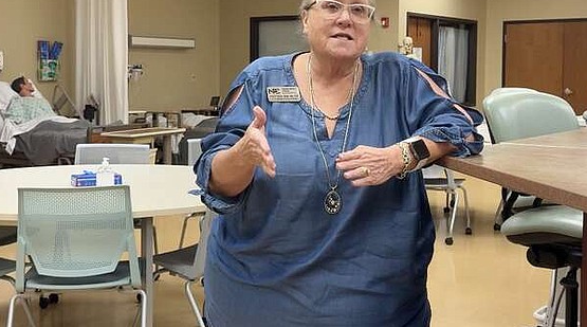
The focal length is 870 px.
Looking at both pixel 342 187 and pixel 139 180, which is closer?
pixel 342 187

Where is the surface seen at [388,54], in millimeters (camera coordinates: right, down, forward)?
(216, -248, 1982)

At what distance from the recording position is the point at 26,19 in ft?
30.7

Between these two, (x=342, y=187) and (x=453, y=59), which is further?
(x=453, y=59)

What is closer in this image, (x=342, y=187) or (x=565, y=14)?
(x=342, y=187)

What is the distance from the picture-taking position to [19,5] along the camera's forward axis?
9267 millimetres

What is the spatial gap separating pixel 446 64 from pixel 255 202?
11.1 m

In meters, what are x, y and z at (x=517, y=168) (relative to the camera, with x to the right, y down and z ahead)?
(0.43, 0.01, 1.68)

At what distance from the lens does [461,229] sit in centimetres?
691

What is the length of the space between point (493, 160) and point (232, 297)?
65cm

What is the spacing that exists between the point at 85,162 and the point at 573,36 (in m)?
9.01

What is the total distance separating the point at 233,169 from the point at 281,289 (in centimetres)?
29

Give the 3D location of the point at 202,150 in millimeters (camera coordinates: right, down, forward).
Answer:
(-207, -29, 1973)

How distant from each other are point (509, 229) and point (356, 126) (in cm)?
117

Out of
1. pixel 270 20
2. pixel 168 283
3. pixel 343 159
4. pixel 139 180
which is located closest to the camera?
pixel 343 159

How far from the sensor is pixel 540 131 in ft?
11.5

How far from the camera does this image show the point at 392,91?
193 centimetres

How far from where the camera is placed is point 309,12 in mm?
1950

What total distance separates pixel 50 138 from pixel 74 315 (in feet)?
12.3

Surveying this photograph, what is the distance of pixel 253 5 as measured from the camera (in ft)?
39.4

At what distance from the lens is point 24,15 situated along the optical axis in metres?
9.34

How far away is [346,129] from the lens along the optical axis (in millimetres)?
1892

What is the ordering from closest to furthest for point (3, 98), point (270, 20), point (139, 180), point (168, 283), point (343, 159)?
point (343, 159), point (139, 180), point (168, 283), point (3, 98), point (270, 20)
